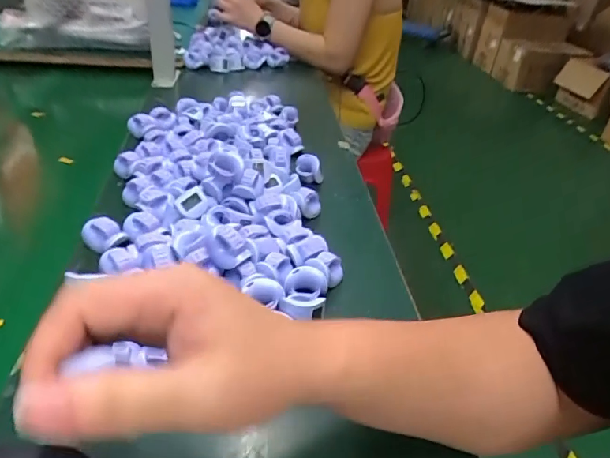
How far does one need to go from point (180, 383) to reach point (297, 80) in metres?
0.972

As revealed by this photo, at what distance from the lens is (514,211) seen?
1.883 m

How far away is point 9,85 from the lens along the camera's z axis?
91.5 centimetres

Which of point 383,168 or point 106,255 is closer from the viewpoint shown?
point 106,255

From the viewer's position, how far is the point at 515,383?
0.980ft

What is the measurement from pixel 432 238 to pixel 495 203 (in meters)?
0.291

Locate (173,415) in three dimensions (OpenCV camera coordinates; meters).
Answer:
(-0.053, 0.075, 0.180)

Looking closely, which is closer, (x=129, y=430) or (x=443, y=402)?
(x=129, y=430)

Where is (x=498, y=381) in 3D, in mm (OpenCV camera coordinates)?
(127, 100, 295)

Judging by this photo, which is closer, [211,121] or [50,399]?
[50,399]

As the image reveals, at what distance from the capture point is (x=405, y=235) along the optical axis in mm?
1953

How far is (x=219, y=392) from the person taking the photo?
18.9 centimetres

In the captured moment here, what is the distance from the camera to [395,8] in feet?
3.562

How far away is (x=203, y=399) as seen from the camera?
18.6cm

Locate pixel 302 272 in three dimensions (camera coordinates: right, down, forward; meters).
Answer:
(-0.002, 0.040, 0.411)

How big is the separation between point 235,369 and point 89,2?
995mm

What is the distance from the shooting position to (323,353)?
0.235 m

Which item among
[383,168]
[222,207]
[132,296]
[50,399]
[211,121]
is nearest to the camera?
[50,399]

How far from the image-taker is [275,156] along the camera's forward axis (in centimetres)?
62.8

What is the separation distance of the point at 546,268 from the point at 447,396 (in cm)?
189.2

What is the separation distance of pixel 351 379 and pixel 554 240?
200.2 cm

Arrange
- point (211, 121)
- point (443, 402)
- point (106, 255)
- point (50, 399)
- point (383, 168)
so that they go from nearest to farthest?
point (50, 399) → point (443, 402) → point (106, 255) → point (211, 121) → point (383, 168)

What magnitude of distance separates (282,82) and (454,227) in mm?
1108
